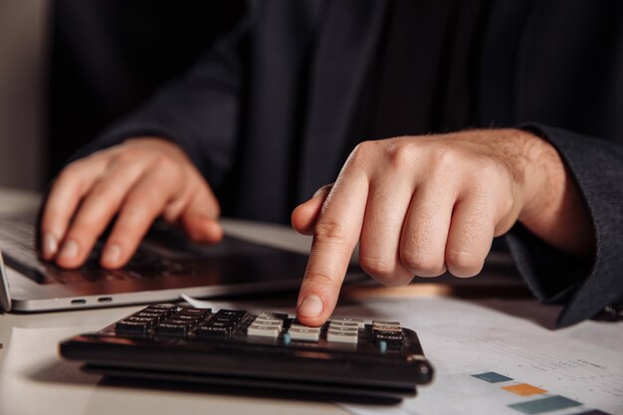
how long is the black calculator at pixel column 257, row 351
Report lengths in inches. 7.1 inches
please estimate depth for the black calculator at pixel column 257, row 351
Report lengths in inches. 19.4 inches
